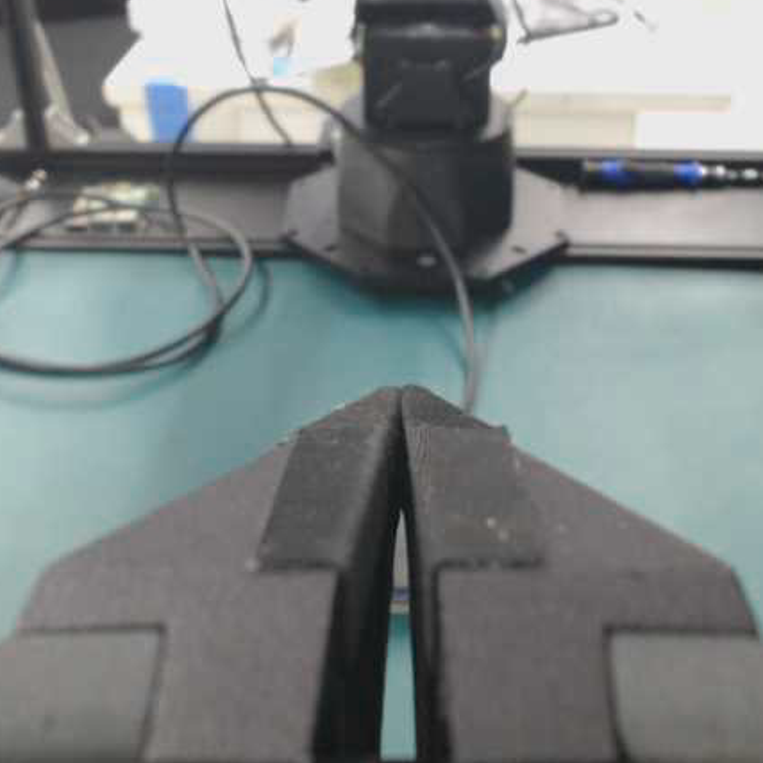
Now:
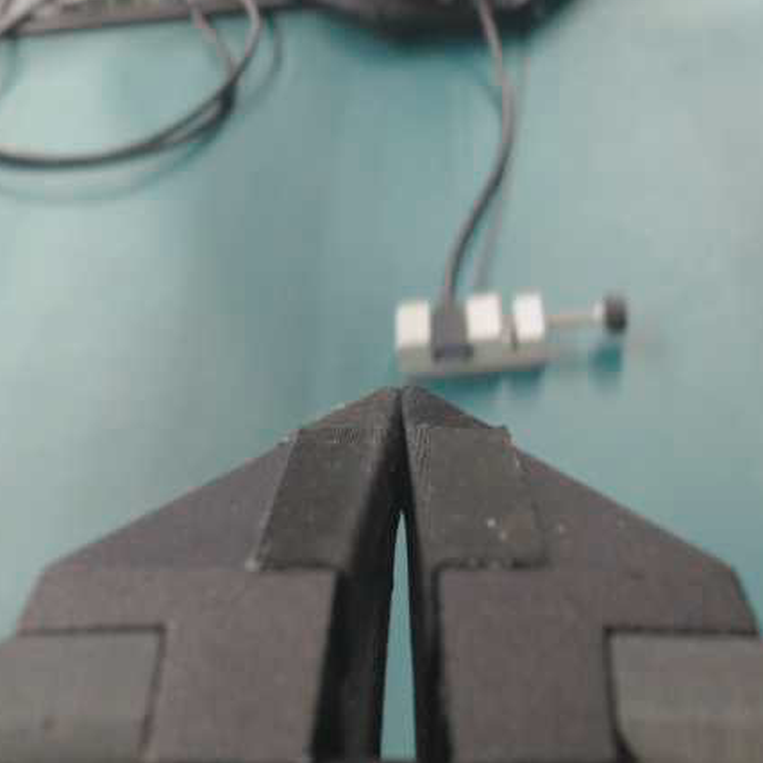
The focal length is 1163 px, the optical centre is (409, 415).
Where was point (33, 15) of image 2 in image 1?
[39, 232]
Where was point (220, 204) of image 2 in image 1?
[197, 427]
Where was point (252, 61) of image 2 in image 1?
[241, 299]
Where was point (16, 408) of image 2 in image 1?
out of view
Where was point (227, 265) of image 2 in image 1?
[199, 485]
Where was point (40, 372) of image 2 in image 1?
[4, 568]
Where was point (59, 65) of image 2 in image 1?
[58, 280]
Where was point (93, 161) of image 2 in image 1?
[80, 373]
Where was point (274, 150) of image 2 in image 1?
[253, 383]
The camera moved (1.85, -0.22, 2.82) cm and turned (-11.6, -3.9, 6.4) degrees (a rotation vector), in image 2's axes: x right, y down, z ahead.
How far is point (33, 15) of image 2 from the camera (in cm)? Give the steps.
In image 1: (39, 232)
Lens distortion: small
Corrected for the turn = (39, 232) rotated by (11.6, 3.9, -6.4) degrees = (76, 27)
Shift in x = 76 - 33 = 43 px
Pixels from centre = 76 - 409 = -333 px
Depth = (focal length * move right - pixels from centre * move ahead) / shift = (1163 * 1.85 - (-333) * 2.82) / 43 = (2151.55 - (-939.06)) / 43 = 3090.61 / 43 = 71.9 cm
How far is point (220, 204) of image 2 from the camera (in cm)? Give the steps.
In image 1: (197, 427)
Lens distortion: small
Corrected for the turn = (197, 427) rotated by (11.6, 3.9, -6.4) degrees = (265, 210)
Shift in x = 265 - 220 = 45 px
Pixels from centre = 265 - 409 = -144 px
Depth = (focal length * move right - pixels from centre * move ahead) / shift = (1163 * 1.85 - (-144) * 2.82) / 45 = (2151.55 - (-406.08)) / 45 = 2557.63 / 45 = 56.8 cm
